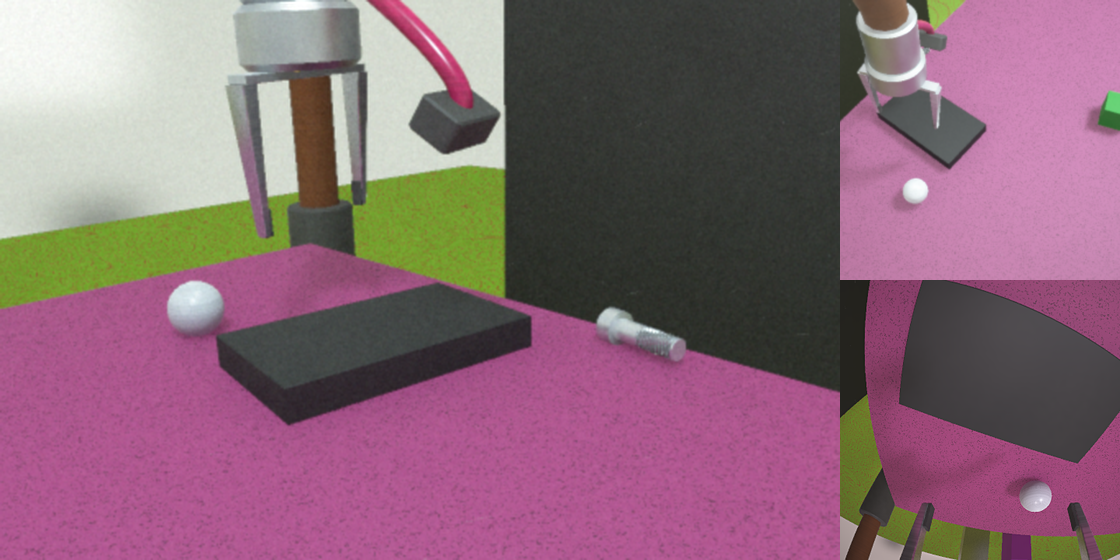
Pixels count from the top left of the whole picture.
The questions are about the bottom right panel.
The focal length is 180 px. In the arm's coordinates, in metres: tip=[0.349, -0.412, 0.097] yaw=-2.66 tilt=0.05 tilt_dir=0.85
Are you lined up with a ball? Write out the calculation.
Ball: pixel (1035, 495)
Where the gripper would land: (1004, 428)
Offset right in the picture ~ 0.038 m
Offset up in the picture ~ -0.075 m
Picture right, in the arm's axes = (cos(yaw), sin(yaw)) = (cos(-2.66), sin(-2.66)) = (-0.886, -0.463)
Picture up, in the arm's axes = (-sin(yaw), cos(yaw)) = (0.463, -0.886)
Move = offset right * picture right + offset up * picture up = 0.038 * (-0.886, -0.463) + (-0.075) * (0.463, -0.886) = (-0.068, 0.049) m
Target = tip + move = (0.349, -0.412) + (-0.068, 0.049) = (0.281, -0.363) m
Distance to move = sqrt((-0.068)**2 + 0.049**2) = 0.084 m
Lined up (within 0.02 m)? 0.084 >= 0.02, so no
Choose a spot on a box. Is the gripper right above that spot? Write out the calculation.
Box: pixel (1010, 372)
Where the gripper would land: (1004, 428)
Offset right in the picture ~ 0.004 m
Offset up in the picture ~ 0.070 m
Picture right, in the arm's axes = (cos(yaw), sin(yaw)) = (cos(-2.66), sin(-2.66)) = (-0.886, -0.463)
Picture up, in the arm's axes = (-sin(yaw), cos(yaw)) = (0.463, -0.886)
Move = offset right * picture right + offset up * picture up = 0.004 * (-0.886, -0.463) + 0.070 * (0.463, -0.886) = (0.029, -0.064) m
Target = tip + move = (0.349, -0.412) + (0.029, -0.064) = (0.378, -0.476) m
Distance to move = sqrt(0.029**2 + (-0.064)**2) = 0.070 m
Lined up (within 0.02 m)? 0.070 >= 0.02, so no
